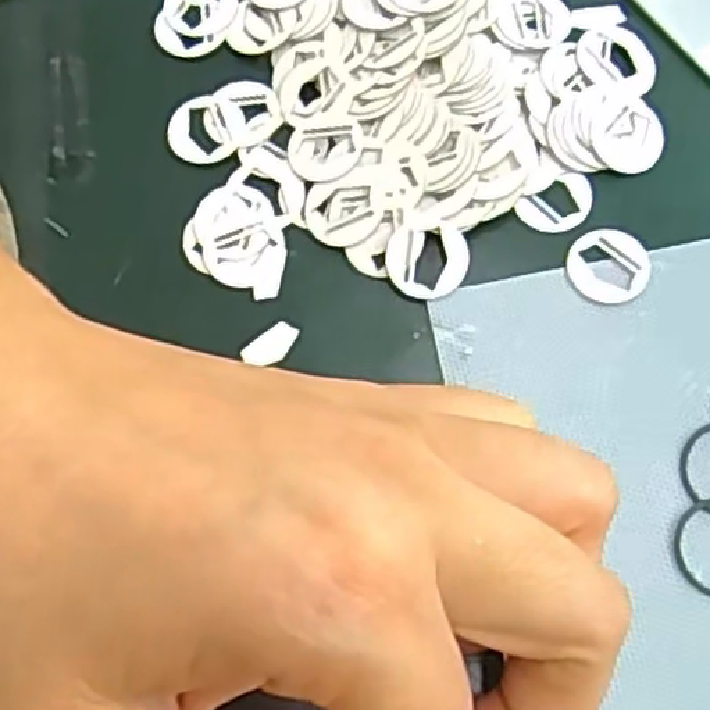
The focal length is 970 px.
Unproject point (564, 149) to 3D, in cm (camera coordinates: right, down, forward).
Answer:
(4.9, -4.8, 22.3)

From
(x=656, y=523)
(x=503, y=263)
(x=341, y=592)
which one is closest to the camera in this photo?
(x=341, y=592)

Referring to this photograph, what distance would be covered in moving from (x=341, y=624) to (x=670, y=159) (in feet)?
0.47

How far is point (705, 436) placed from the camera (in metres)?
0.20

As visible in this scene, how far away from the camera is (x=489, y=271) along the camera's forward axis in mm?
216

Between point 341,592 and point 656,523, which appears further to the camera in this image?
point 656,523

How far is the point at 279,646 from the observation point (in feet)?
0.43

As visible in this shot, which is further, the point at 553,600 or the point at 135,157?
the point at 135,157

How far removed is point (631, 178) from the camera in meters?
0.22

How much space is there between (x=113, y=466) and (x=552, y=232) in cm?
12.1

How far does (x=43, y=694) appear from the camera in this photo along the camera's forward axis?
5.35 inches

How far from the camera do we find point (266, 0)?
0.788 ft

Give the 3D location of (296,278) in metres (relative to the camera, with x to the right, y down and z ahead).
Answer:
(-0.013, -0.017, 0.218)

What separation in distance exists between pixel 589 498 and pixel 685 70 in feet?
0.39

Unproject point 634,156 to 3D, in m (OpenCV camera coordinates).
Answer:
(0.065, -0.046, 0.224)

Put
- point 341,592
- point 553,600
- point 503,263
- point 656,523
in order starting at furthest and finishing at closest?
1. point 503,263
2. point 656,523
3. point 553,600
4. point 341,592

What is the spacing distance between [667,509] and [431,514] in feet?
0.23

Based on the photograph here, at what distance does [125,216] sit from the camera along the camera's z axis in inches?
8.86

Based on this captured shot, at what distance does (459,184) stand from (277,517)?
10.7 cm

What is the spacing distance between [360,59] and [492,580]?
132 millimetres

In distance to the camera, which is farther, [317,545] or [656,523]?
[656,523]

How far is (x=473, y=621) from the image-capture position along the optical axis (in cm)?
15.9

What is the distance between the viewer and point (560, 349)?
0.685ft
